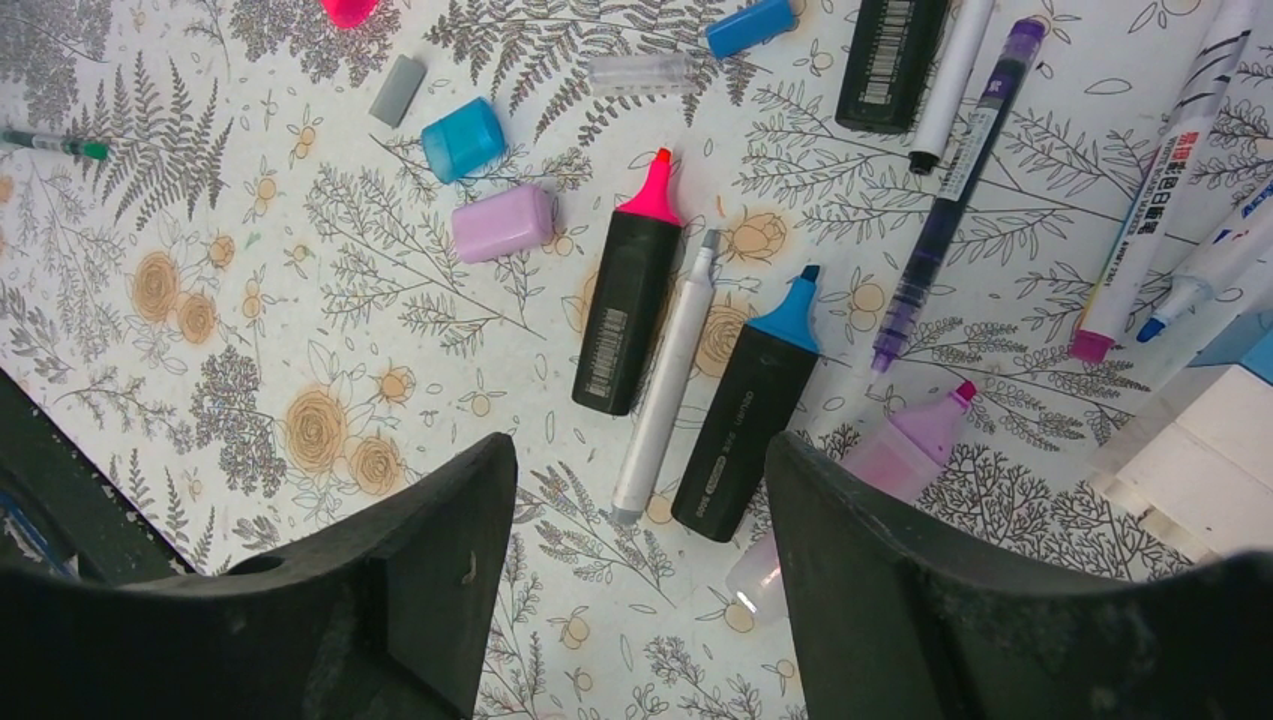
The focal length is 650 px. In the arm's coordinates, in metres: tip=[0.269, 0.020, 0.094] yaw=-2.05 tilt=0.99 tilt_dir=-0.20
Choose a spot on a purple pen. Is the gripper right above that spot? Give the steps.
Purple pen: pixel (988, 119)
Going straight down, the gripper lands at: (727, 433)
Error right in the image ≈ 0.083 m
Error up in the image ≈ 0.098 m
Image right, in the arm's axes = (cos(yaw), sin(yaw)) = (cos(-2.05), sin(-2.05)) = (-0.461, -0.887)
Image up, in the arm's axes = (-sin(yaw), cos(yaw)) = (0.887, -0.461)
Move = error right × image right + error up × image up = 0.083 × (-0.461, -0.887) + 0.098 × (0.887, -0.461) = (0.049, -0.119) m
New position = tip + move = (0.269, 0.020) + (0.049, -0.119) = (0.318, -0.099) m
Distance to move = √(0.049² + (-0.119)²) = 0.129 m
Lined up (within 0.02 m)? 0.129 ≥ 0.02, so no
